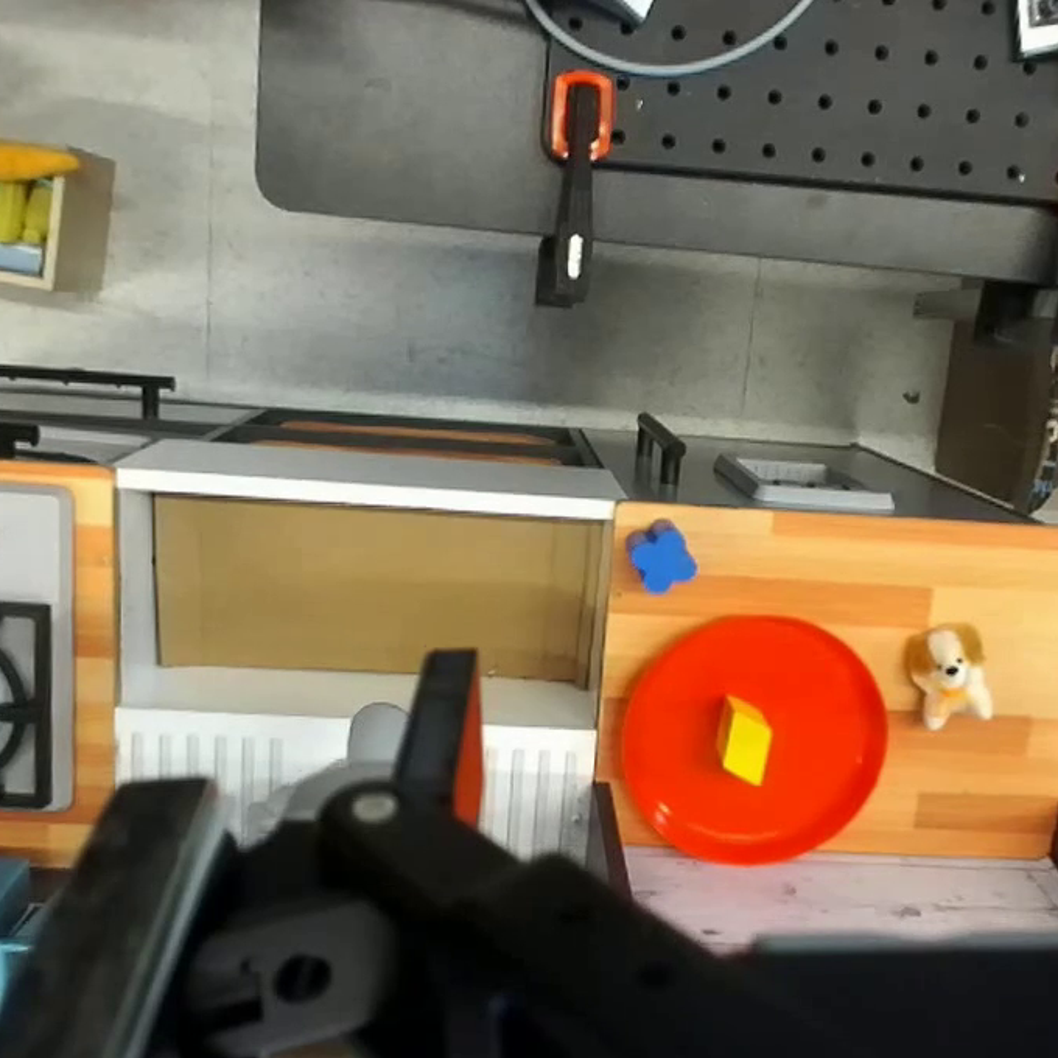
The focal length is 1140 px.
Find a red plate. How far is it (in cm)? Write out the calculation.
Position in the image: (777, 663)
Endpoints: (623, 741), (886, 741)
Apparent span = 886 - 623 = 263 px
Actual span ≈ 17.8 cm
Distance from the camera = focal length × actual span / apparent span = 1140 × 17.8 / 263 = 77.2 cm
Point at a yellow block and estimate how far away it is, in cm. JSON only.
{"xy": [742, 728], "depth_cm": 73.5}
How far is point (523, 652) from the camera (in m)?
0.875
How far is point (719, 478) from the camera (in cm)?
93.3
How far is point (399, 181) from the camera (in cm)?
62.3
